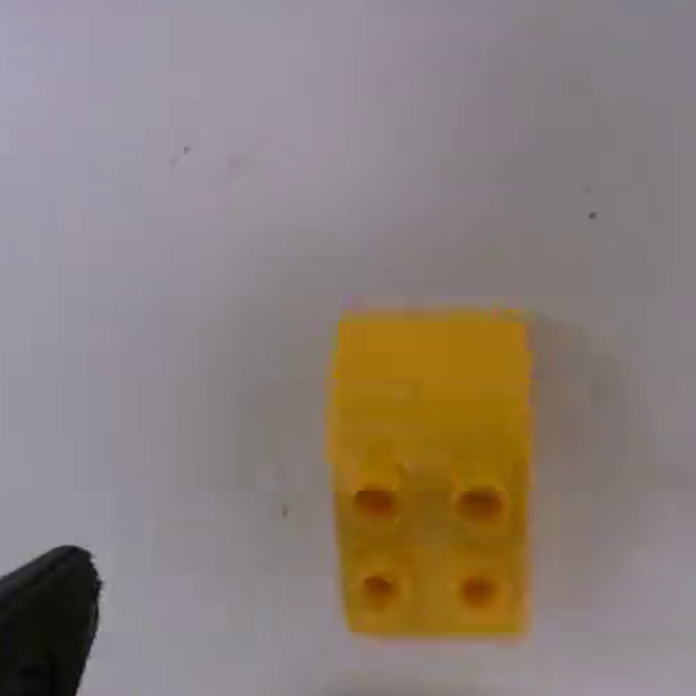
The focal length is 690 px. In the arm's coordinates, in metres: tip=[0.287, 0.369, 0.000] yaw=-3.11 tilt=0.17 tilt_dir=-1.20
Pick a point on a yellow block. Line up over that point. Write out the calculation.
Yellow block: at (432, 470)
Where the gripper would land: (432, 551)
Offset right in the picture: about 0.000 m
Offset up in the picture: about 0.014 m
Picture right, in the arm's axes = (cos(yaw), sin(yaw)) = (cos(-3.11), sin(-3.11)) = (-1.000, -0.032)
Picture up, in the arm's axes = (-sin(yaw), cos(yaw)) = (0.032, -1.000)
Move = offset right * picture right + offset up * picture up = 0.000 * (-1.000, -0.032) + 0.014 * (0.032, -1.000) = (0.000, -0.014) m
Goal = tip + move = (0.287, 0.369) + (0.000, -0.014) = (0.287, 0.355) m
Distance to move = sqrt(0.000^2 + (-0.014)^2) = 0.014 m
Already lined up (within 0.02 m)? 0.014 < 0.02, so yes
